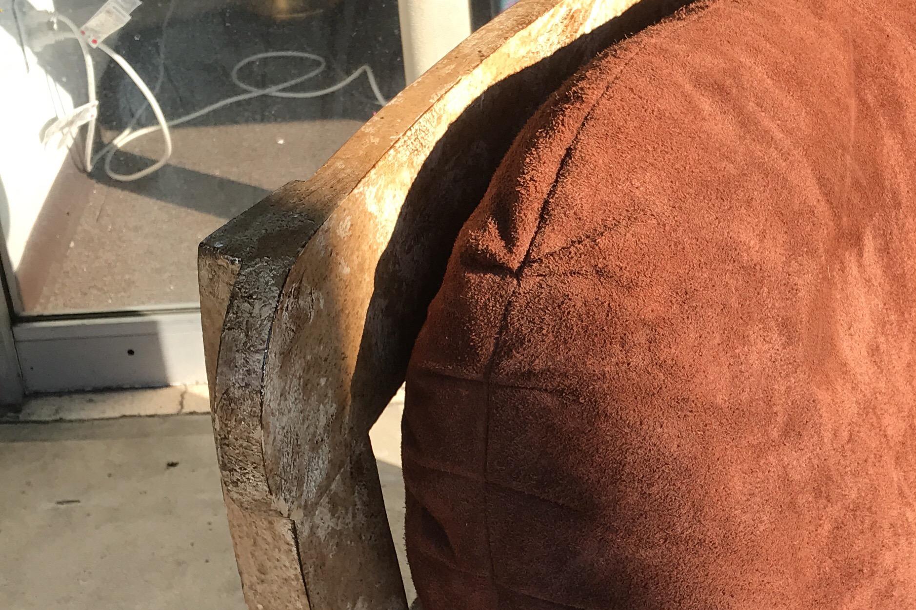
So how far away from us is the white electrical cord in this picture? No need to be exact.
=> 221 centimeters
